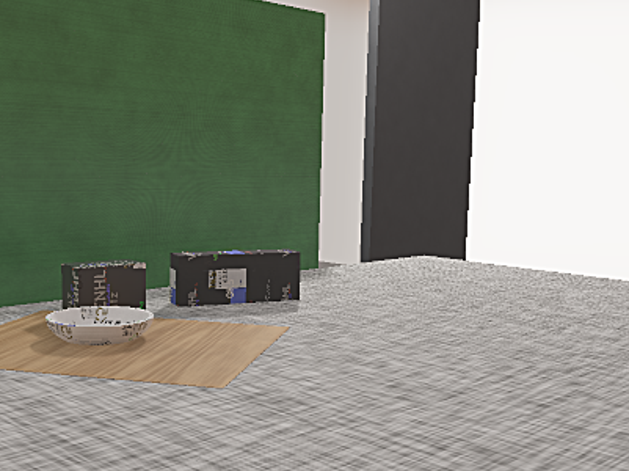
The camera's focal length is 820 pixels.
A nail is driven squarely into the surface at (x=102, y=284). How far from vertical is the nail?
90°.
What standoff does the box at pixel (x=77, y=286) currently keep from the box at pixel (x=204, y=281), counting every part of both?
5.2 cm.
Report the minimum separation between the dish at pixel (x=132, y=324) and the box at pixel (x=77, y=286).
3.6 cm.
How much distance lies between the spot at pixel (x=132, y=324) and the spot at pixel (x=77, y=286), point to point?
14.6 cm.
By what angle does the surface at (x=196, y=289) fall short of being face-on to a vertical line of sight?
90°.
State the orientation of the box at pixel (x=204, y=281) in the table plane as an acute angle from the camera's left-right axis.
27°.
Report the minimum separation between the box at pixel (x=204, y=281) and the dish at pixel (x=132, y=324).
13.1 cm.
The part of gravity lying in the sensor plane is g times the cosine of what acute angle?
6°.
